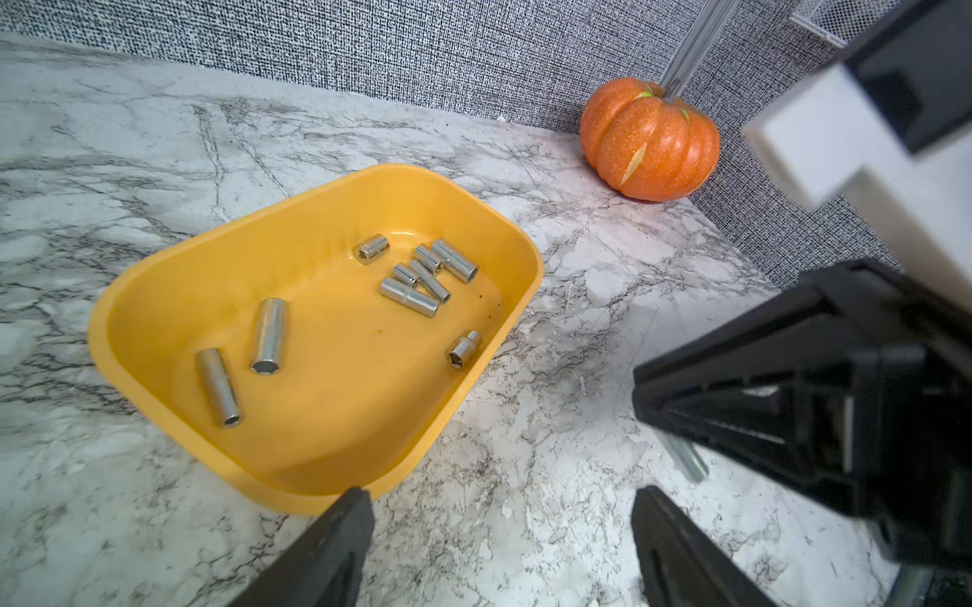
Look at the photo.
(1) Should the camera pan right to bring the orange pumpkin to the centre of the shot?
Solution: yes
(2) If the photo were rotated a quarter turn counterclockwise, would the orange pumpkin end up nearer the top or bottom?
Solution: top
